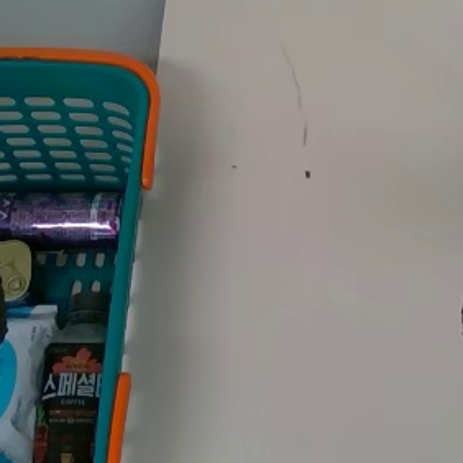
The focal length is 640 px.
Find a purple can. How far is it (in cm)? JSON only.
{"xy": [51, 222], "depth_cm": 57.9}
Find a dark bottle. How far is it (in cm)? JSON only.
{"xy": [69, 394], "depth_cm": 49.5}
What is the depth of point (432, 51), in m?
0.567
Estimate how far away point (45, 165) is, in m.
0.617
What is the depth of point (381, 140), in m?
0.523
